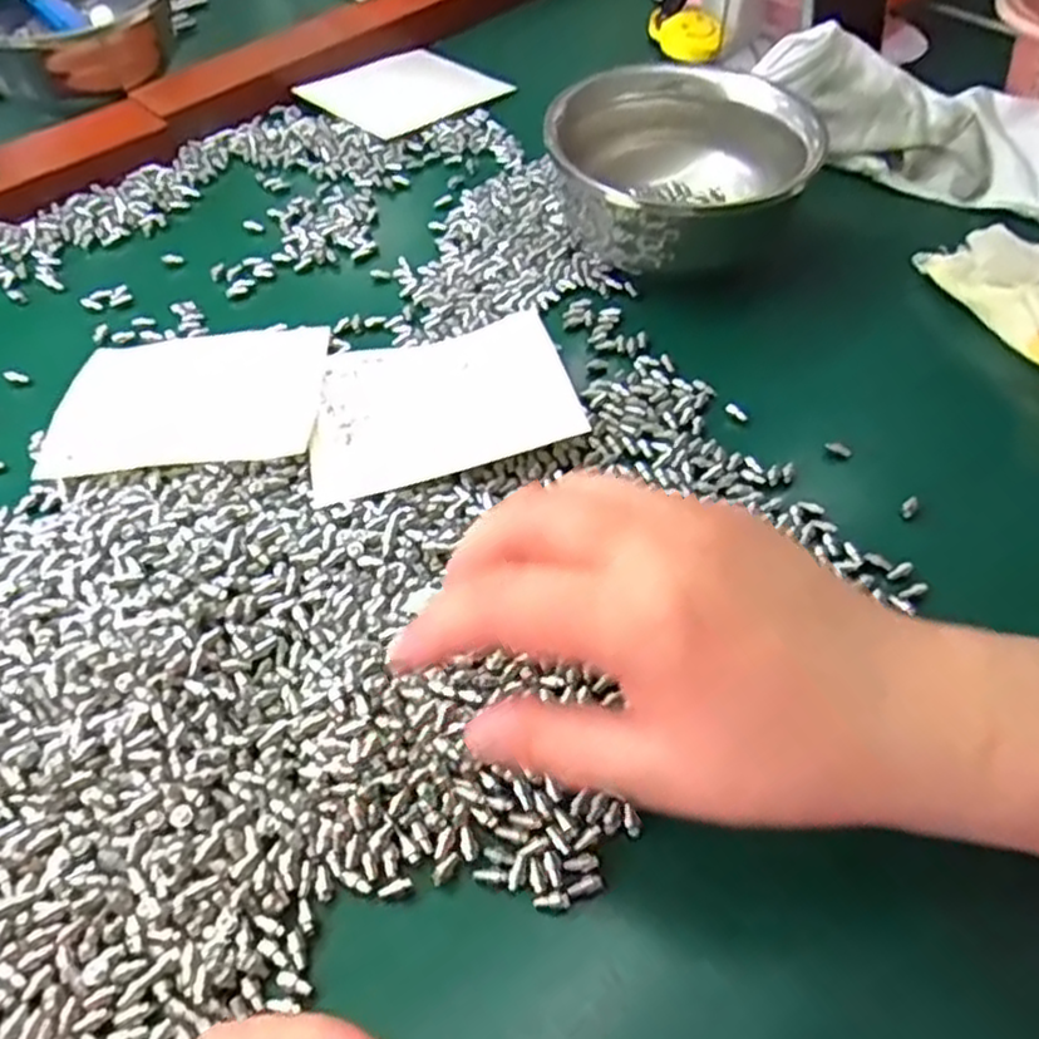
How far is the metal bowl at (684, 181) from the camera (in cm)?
43.0
